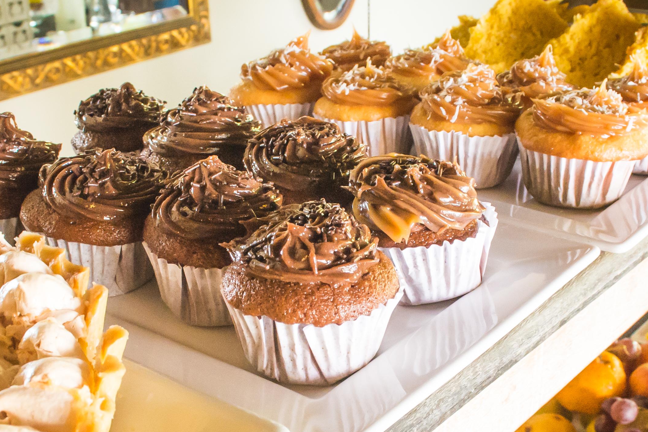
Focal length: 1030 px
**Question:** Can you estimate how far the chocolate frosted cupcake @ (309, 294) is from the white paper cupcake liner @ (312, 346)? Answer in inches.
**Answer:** 0.9 inches

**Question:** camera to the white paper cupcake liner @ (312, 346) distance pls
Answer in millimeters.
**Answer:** 420 millimeters

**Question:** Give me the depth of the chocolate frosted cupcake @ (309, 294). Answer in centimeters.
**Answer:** 42.6 centimeters

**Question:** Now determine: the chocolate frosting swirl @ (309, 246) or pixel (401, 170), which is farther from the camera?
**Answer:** pixel (401, 170)

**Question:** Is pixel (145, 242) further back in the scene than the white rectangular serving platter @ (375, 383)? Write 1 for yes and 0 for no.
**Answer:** 1

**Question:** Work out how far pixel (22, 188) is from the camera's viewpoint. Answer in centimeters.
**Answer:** 52.7 centimeters

